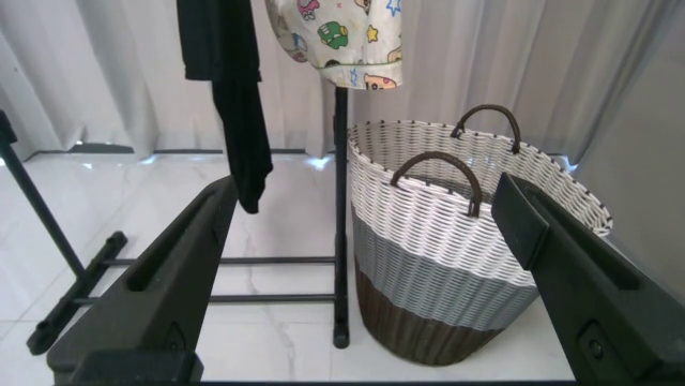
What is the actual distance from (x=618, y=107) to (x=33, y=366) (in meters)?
1.868

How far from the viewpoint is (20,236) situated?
115.4 centimetres

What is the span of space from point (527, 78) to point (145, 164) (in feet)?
5.699

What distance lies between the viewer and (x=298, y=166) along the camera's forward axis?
158.9 centimetres

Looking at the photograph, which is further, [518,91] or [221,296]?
[518,91]

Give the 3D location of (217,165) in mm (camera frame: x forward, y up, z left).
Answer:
(1584, 126, 561)

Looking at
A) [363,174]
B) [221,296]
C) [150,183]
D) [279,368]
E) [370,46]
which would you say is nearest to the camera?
[370,46]

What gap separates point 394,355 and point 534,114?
129.3 centimetres

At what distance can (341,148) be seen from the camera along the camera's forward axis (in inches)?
30.38

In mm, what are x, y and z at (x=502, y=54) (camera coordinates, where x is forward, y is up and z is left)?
(1409, 568, -662)

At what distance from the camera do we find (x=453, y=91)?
1494mm

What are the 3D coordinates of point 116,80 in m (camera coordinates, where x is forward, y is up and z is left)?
(1.455, 0.475, 0.951)

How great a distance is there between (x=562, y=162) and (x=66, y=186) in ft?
7.106

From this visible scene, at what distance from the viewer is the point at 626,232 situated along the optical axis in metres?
1.126

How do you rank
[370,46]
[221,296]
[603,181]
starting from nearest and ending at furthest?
[370,46] → [221,296] → [603,181]

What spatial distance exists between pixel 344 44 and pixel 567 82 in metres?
1.357

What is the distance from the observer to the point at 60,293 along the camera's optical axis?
37.87 inches

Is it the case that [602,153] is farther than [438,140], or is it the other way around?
[602,153]

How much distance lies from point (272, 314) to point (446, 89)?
1154 millimetres

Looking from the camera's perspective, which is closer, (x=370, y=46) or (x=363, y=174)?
(x=370, y=46)

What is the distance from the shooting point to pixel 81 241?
114.1 centimetres

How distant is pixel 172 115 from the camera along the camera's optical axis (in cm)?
159.5

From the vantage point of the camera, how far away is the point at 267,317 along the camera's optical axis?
916 mm
